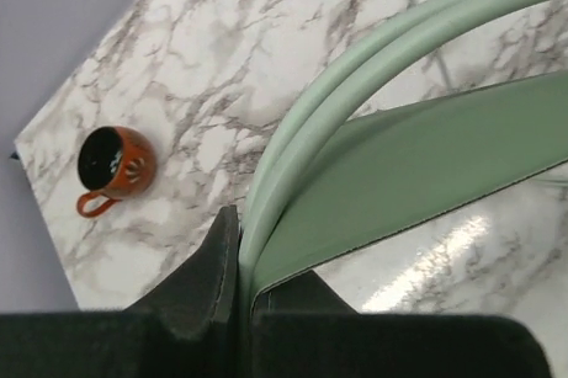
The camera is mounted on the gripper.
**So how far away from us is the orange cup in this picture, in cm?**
about 51 cm

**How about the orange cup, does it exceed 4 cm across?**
yes

